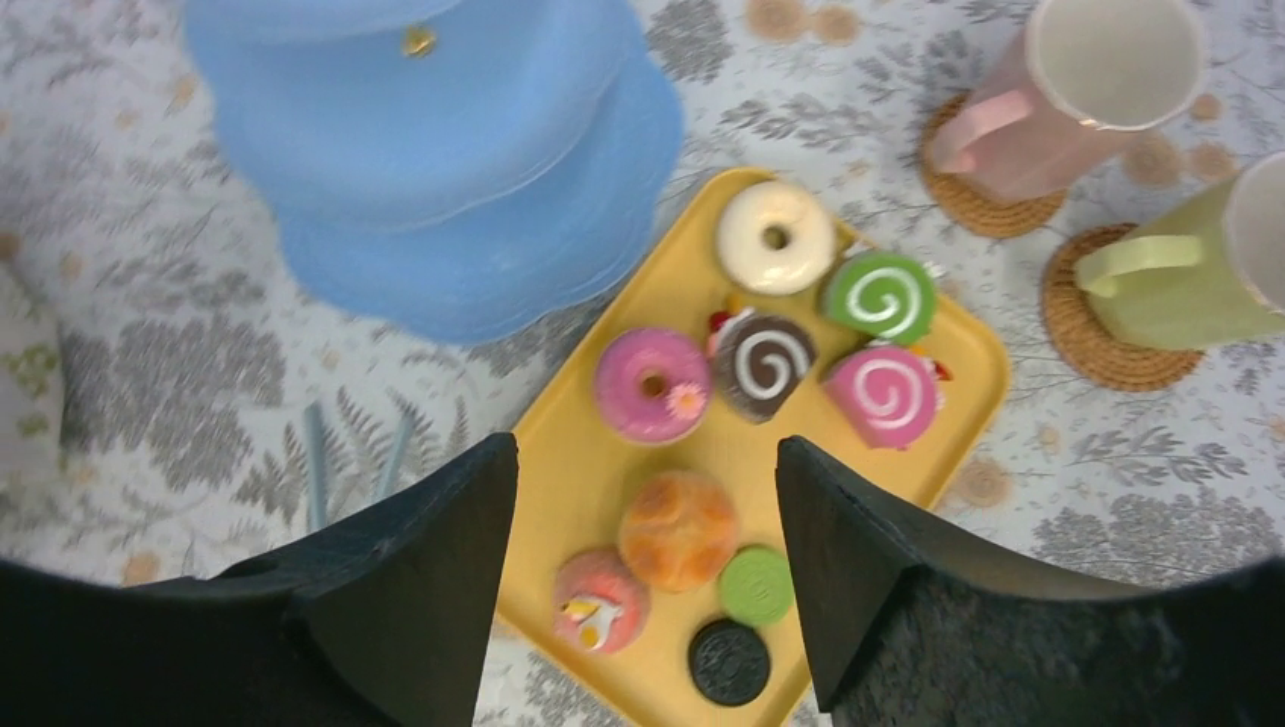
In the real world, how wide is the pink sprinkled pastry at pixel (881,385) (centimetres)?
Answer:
5.4 cm
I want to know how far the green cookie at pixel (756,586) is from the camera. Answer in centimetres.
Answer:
37.2 cm
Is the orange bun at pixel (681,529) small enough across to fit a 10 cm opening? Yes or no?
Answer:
Yes
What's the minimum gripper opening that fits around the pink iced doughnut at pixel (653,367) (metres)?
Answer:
0.064 m
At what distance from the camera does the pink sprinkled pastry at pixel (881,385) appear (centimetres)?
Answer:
36.3 cm
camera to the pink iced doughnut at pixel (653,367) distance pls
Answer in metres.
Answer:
0.367 m
